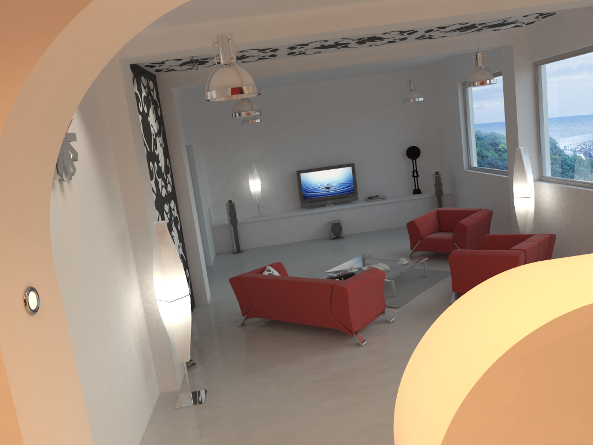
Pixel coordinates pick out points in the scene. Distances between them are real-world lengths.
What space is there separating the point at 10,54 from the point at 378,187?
36.6ft

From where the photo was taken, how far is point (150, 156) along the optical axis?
6.37 metres

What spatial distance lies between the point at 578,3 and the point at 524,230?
11.7 ft

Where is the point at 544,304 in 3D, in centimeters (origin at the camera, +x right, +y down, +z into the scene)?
(88, 29, 182)

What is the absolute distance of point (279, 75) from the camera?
767cm

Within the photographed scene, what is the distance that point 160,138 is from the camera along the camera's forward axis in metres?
7.15

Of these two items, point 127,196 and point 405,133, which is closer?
point 127,196

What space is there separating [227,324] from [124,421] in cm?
292

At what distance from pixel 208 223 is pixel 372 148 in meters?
4.21

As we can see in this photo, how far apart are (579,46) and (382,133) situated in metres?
5.83

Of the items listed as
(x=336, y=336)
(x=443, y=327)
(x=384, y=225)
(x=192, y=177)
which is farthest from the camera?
(x=384, y=225)

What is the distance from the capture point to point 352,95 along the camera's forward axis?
11.9m

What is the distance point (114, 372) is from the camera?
4022mm

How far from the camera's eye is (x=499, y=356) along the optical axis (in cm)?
173

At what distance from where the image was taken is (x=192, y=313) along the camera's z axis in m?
7.63

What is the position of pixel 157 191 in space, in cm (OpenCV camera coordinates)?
(-175, -39, 645)

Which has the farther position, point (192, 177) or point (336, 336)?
point (192, 177)

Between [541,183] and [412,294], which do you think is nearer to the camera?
[412,294]

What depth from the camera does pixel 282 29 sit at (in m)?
4.76

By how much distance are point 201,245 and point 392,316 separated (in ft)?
10.8

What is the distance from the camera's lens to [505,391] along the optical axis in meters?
1.75

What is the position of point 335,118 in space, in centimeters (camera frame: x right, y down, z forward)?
(91, -242, 1194)

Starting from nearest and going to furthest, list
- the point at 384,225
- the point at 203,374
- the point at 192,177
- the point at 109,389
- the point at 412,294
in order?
the point at 109,389
the point at 203,374
the point at 412,294
the point at 192,177
the point at 384,225
